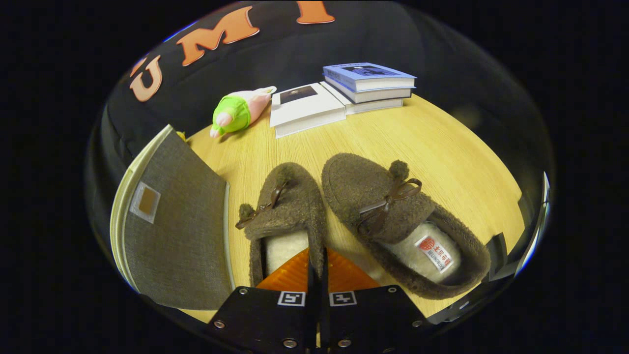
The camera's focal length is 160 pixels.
### Could you check if the spot at column 365, row 71 is closer to the camera than 69 centimetres?
Yep.

### How far does the spot at column 334, row 115 lie from the point of view of this shot?
31.4 centimetres.

### Straight-line distance, the spot at column 397, row 288 to the spot at column 427, row 98?
97.5 centimetres.

### Of the spot at column 200, row 168 and the spot at column 365, row 225, which has the smaller depth?
The spot at column 365, row 225.

### Is it more than 20 centimetres from the camera to the spot at column 339, row 267?
Nope.

### Is the spot at column 427, row 98 nearer than 100 centimetres to the camera or not?
Yep.

### Distance from camera to the spot at column 397, row 288: does it exceed 2.6 centimetres?
Yep.

### How far from the spot at column 200, row 168 is the spot at column 365, row 71?
41.5 centimetres.

